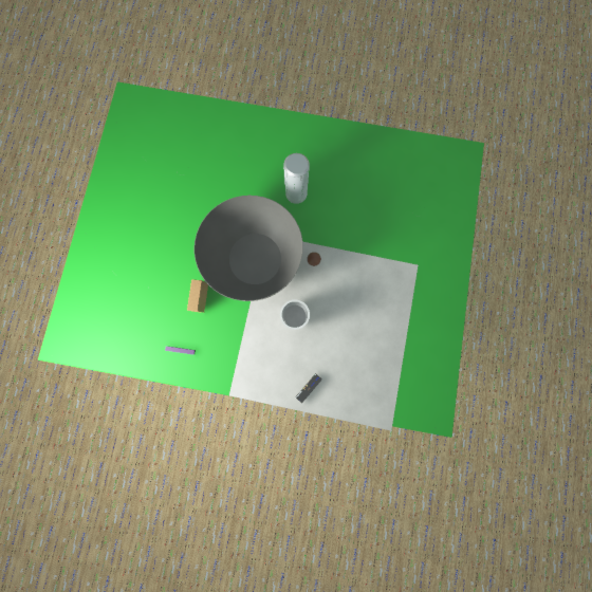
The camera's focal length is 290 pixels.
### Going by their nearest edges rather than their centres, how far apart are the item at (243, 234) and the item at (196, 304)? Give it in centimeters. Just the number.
2.5

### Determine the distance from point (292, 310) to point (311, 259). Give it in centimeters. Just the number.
12.8

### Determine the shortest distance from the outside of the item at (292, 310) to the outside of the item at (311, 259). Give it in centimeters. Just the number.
9.5

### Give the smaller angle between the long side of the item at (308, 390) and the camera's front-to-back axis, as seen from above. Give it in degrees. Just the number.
41

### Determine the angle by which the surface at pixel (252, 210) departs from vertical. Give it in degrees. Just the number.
26

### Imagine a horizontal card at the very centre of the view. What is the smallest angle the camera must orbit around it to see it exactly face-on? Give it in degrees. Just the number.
7

